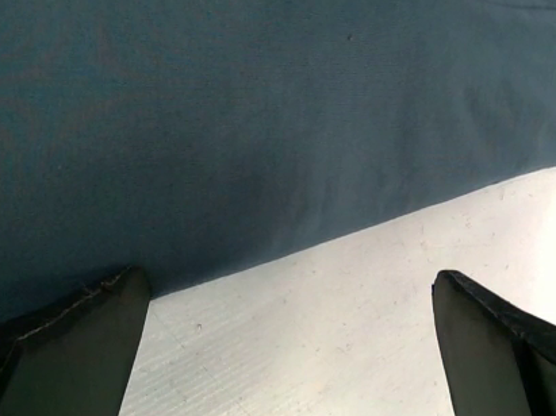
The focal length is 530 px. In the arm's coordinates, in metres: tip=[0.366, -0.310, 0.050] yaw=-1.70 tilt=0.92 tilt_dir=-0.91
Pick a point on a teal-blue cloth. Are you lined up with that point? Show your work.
Teal-blue cloth: at (194, 87)
Going straight down, the gripper lands at: (230, 255)
Error right in the image: about -0.011 m
Error up in the image: about 0.052 m
Image right, in the arm's axes = (cos(yaw), sin(yaw)) = (cos(-1.70), sin(-1.70)) = (-0.129, -0.992)
Image up, in the arm's axes = (-sin(yaw), cos(yaw)) = (0.992, -0.129)
Move = error right * image right + error up * image up = -0.011 * (-0.129, -0.992) + 0.052 * (0.992, -0.129) = (0.053, 0.004) m
Goal = tip + move = (0.366, -0.310) + (0.053, 0.004) = (0.419, -0.306) m
Length of the move = sqrt(0.053^2 + 0.004^2) = 0.053 m
Lined up (within 0.02 m)? 0.053 >= 0.02, so no
